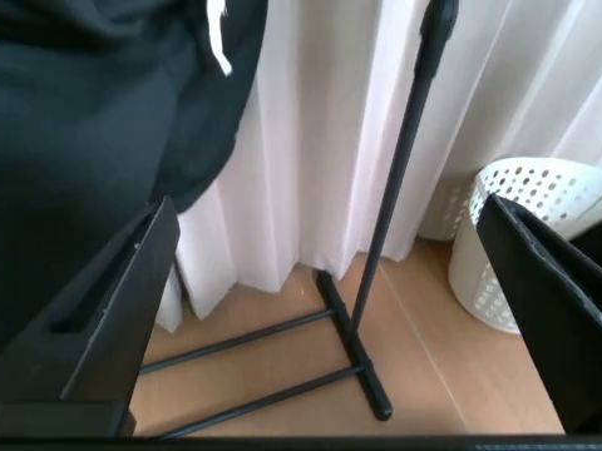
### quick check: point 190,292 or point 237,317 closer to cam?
point 190,292

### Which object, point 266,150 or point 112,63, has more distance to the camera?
point 266,150

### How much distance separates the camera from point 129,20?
about 27.2 centimeters

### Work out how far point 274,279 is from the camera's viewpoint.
about 106.1 centimeters

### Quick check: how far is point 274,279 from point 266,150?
about 43.9 centimeters

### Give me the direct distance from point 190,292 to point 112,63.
about 71.0 centimeters

